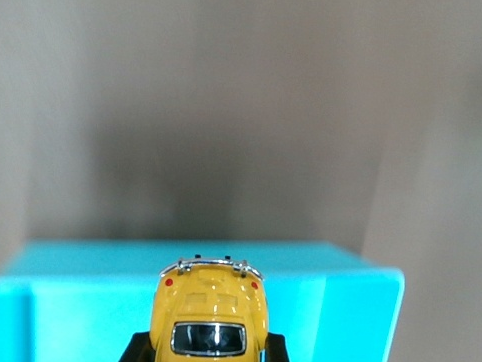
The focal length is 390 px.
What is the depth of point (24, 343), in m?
0.28
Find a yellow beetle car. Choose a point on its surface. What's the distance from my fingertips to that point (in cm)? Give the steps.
Where the fingertips would meet: at (207, 354), depth ≈ 16.4 cm
Yellow beetle car: at (210, 318), depth ≈ 14.0 cm
Ahead = object depth - fingertip depth = 14.0 - 16.4 = -2.4 cm
Right of the fingertips ≈ 0.3 cm
Down from the fingertips ≈ -2.2 cm
Distance = √(ahead² + right² + down²) = √((-2.4)² + 0.3² + (-2.2)²) = 3.3 cm
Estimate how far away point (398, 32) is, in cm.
33.3
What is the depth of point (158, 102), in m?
0.29
